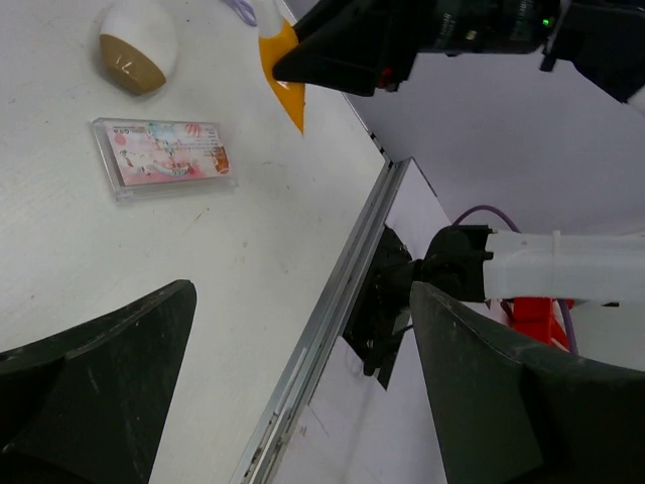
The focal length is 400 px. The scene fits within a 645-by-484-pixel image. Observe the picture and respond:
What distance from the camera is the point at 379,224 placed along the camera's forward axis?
56.5cm

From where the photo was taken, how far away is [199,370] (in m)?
0.31

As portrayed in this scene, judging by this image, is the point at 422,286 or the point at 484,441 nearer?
the point at 484,441

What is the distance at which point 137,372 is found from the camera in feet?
0.34

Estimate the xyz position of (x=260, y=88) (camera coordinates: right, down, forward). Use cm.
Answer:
(-6.3, -18.2, 45.7)

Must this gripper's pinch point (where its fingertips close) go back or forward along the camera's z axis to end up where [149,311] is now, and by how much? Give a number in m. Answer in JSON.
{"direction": "back", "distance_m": 0.038}

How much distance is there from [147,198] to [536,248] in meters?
0.37

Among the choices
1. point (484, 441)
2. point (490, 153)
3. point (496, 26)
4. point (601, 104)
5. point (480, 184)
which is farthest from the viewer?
point (480, 184)

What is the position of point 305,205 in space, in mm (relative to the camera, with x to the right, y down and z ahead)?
(-11, -47, 463)

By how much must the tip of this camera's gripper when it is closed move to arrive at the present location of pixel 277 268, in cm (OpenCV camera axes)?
(-3.2, 0.6, 25.4)

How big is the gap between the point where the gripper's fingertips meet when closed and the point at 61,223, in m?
0.20

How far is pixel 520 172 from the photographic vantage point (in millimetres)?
651

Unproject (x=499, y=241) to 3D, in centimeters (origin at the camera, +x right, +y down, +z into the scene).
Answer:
(19.5, -0.5, 41.6)

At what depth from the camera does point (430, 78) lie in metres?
0.60

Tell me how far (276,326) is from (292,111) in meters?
0.20

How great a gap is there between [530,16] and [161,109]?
0.30 m

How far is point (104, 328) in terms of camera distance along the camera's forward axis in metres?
0.10

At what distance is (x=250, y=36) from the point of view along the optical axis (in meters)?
0.47

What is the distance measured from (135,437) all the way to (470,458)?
85 millimetres

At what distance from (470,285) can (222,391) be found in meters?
0.27

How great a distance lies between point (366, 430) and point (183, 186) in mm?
325

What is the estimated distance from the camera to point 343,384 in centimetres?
43.0

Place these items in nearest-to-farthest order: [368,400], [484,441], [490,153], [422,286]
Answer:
1. [484,441]
2. [422,286]
3. [368,400]
4. [490,153]

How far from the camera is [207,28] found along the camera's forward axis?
0.42 metres

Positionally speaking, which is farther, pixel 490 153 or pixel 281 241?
pixel 490 153

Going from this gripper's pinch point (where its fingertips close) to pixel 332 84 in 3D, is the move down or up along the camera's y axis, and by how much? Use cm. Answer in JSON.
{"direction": "up", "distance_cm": 14.3}

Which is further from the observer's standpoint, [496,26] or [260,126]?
[260,126]
